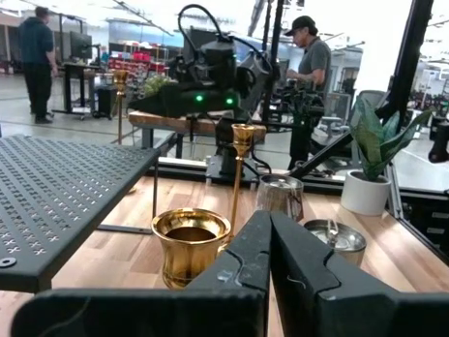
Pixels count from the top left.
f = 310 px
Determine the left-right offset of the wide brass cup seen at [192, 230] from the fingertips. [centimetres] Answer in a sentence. The side offset from the fingertips to the wide brass cup seen at [192, 230] works out to 6.9 cm to the left.
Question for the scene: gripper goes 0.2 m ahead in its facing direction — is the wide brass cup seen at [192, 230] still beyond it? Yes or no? Yes
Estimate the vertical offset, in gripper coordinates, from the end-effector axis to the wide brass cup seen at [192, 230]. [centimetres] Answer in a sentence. The up/down move of the end effector in its own frame that lines it up with the wide brass cup seen at [192, 230] is 13.5 cm down.
